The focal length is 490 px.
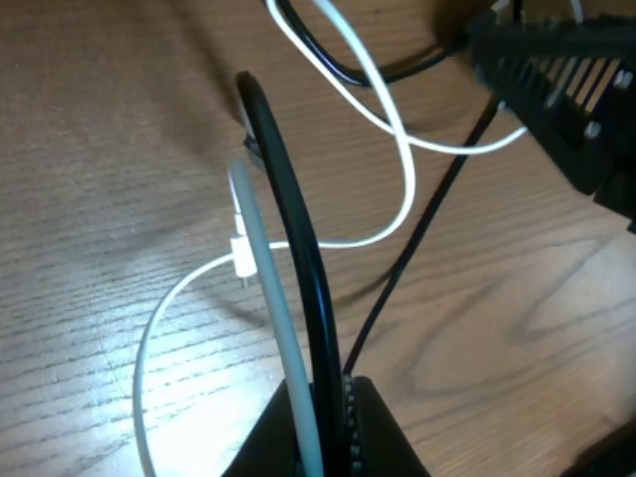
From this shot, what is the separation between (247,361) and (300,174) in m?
0.095

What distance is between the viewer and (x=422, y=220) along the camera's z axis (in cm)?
26.7

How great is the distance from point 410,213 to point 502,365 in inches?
5.59

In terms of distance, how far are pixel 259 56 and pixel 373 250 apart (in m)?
0.113

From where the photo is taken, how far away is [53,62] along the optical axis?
0.576 feet

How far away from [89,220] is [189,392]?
0.305 feet

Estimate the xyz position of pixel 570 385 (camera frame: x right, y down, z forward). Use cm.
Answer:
(19.7, 11.4, 37.3)

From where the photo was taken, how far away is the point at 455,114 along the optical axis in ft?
0.854

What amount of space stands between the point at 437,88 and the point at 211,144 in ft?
0.402

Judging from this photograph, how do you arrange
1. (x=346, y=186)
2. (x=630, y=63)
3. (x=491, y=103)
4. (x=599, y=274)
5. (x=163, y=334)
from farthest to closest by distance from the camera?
(x=599, y=274) → (x=491, y=103) → (x=346, y=186) → (x=163, y=334) → (x=630, y=63)

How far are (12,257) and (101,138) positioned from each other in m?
0.056

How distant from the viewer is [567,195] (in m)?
0.318

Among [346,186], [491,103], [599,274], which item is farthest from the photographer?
[599,274]

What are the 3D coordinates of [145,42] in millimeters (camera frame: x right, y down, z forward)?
(-66, -76, 187)

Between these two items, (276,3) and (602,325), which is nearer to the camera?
(276,3)

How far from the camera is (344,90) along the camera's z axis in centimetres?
22.7

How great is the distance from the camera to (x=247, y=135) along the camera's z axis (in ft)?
0.699

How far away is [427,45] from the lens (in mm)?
242

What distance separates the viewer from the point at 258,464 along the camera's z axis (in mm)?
63

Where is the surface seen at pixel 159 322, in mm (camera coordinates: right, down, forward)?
(-70, 37, 216)

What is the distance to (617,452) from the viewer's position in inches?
16.54

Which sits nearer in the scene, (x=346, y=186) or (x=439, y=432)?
(x=346, y=186)

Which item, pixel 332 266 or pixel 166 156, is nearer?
pixel 166 156
